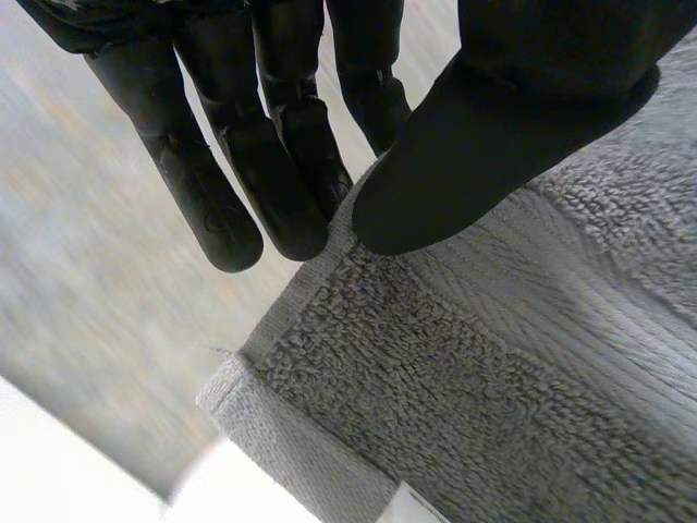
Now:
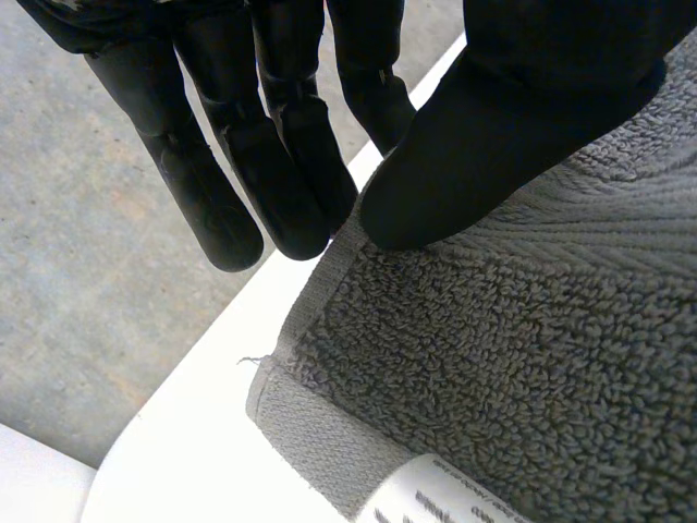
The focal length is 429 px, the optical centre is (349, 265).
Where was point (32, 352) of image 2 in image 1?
[134, 399]
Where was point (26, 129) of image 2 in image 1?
[163, 229]
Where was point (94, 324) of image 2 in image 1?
[184, 381]
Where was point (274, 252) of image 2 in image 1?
hidden
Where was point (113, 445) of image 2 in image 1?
[182, 483]
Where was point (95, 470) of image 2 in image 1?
[166, 502]
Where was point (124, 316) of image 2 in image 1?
[207, 377]
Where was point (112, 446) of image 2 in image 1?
[181, 483]
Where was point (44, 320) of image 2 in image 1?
[147, 375]
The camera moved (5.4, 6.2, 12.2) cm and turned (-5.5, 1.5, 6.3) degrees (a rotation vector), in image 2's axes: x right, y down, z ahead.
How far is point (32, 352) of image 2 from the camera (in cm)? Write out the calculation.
Match in image 1: (134, 399)
Lens distortion: small
Without the rotation = (134, 399) rotated by (5.5, -1.5, -6.3) degrees = (140, 379)
Shift in x = 140 - 32 = 108 px
Pixels from centre = 140 - 349 = -209 px
Depth = (focal length · move right - pixels from centre · move ahead) / shift = (429 · 5.4 - (-209) · 12.2) / 108 = (2316.6 - (-2549.8)) / 108 = 4866.4 / 108 = 45.1 cm
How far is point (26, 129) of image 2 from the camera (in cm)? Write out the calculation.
Match in image 1: (163, 229)
Lens distortion: small
Without the rotation = (163, 229) rotated by (5.5, -1.5, -6.3) degrees = (142, 208)
Shift in x = 142 - 26 = 116 px
Pixels from centre = 142 - 349 = -207 px
Depth = (focal length · move right - pixels from centre · move ahead) / shift = (429 · 5.4 - (-207) · 12.2) / 116 = (2316.6 - (-2525.4)) / 116 = 4842 / 116 = 41.7 cm
